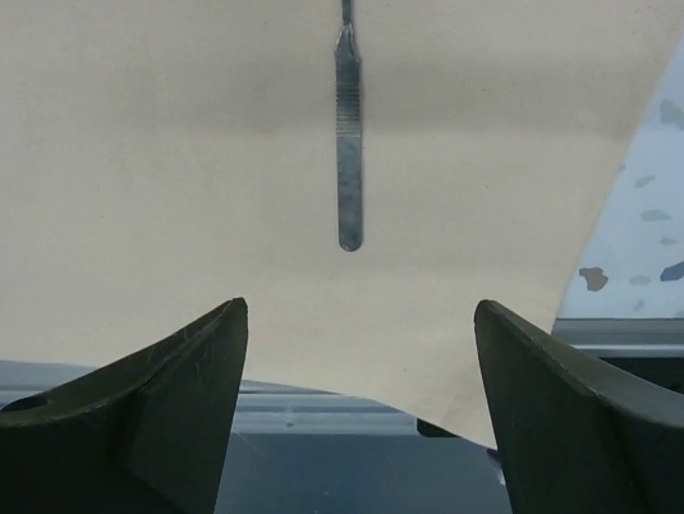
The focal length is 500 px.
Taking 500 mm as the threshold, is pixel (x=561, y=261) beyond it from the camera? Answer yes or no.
No

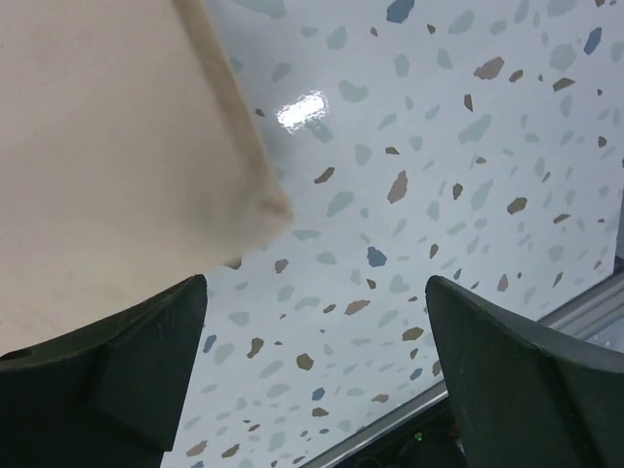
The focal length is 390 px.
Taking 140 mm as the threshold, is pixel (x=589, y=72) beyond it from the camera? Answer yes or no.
Yes

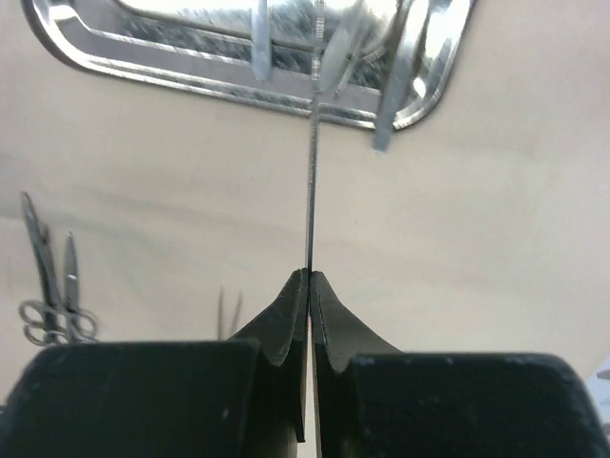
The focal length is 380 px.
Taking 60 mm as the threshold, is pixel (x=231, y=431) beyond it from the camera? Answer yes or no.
No

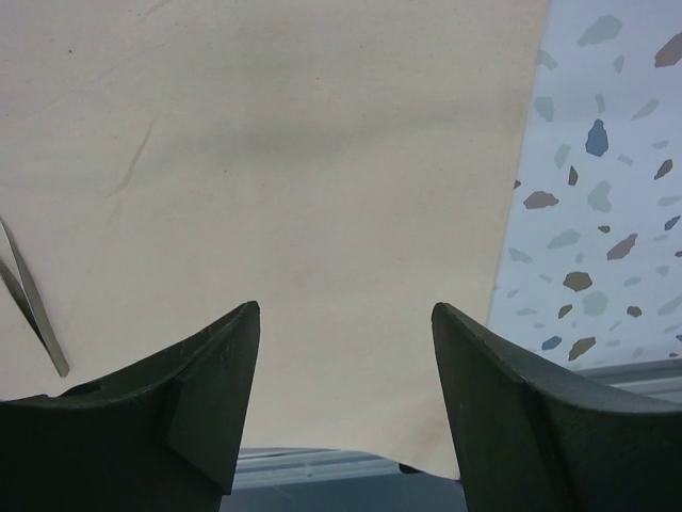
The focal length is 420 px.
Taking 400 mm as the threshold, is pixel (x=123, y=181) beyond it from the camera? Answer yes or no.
No

